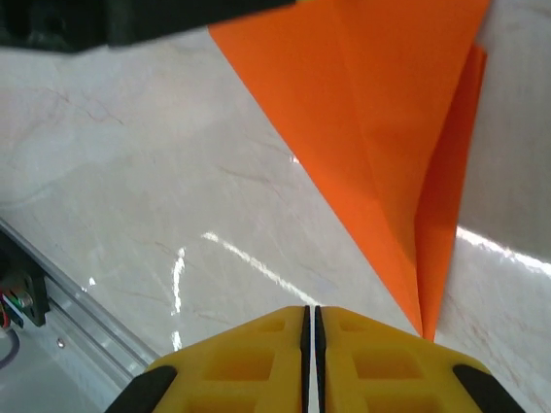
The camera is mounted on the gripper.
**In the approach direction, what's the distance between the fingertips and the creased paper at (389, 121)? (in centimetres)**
4.2 cm

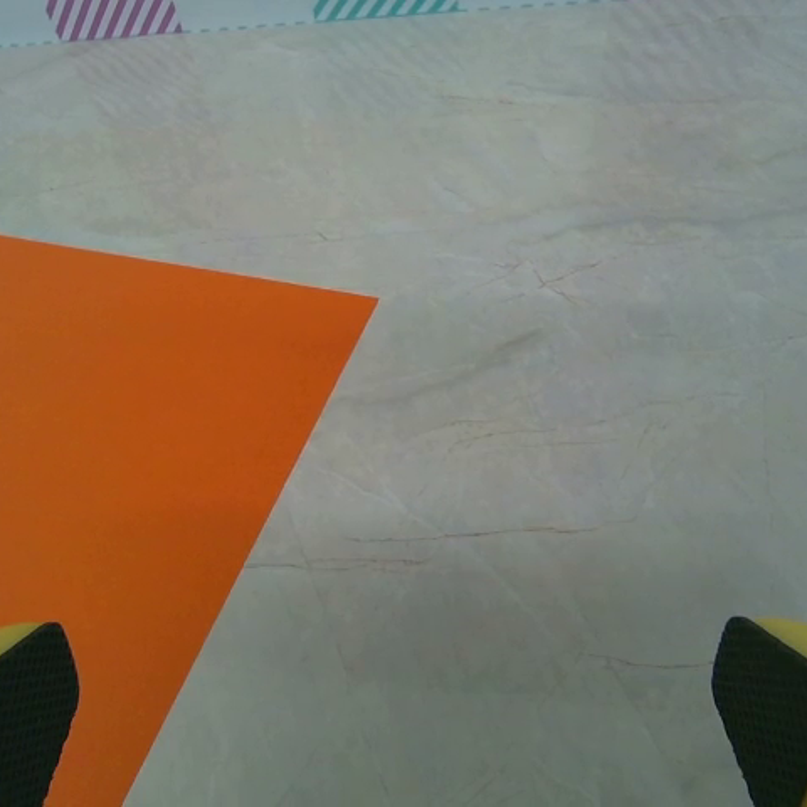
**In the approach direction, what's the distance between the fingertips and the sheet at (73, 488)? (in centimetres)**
9.8 cm

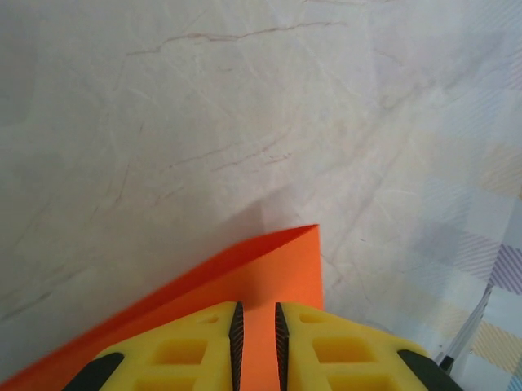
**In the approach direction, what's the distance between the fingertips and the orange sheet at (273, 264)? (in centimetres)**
0.9 cm

